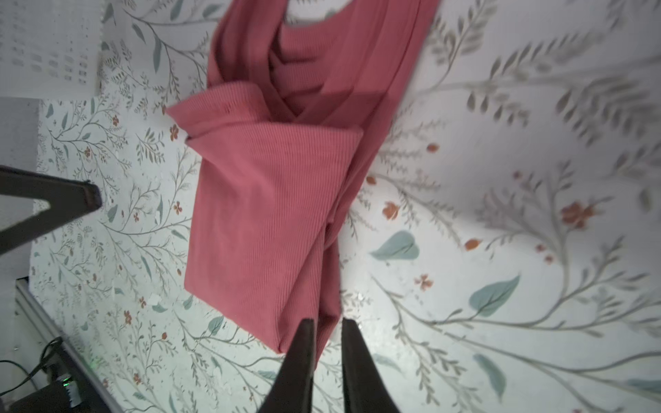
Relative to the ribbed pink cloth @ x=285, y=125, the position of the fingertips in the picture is lower.
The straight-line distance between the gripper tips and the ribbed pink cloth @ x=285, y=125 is 11.4cm.
